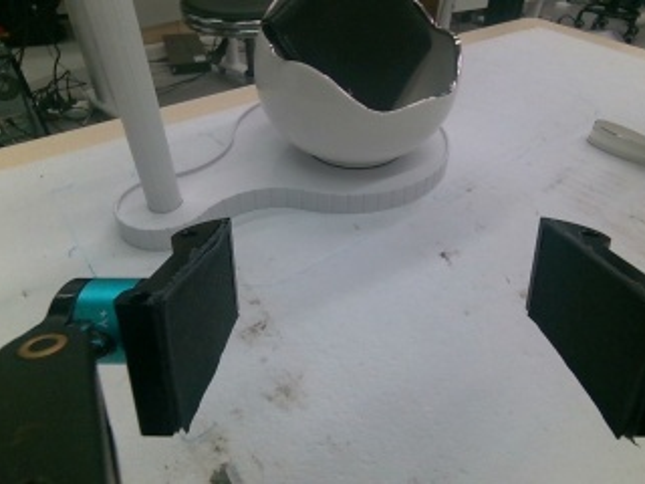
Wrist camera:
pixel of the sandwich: Can't see any sandwich.
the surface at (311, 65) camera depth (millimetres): 250
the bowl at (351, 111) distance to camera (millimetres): 247
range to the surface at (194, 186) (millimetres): 288
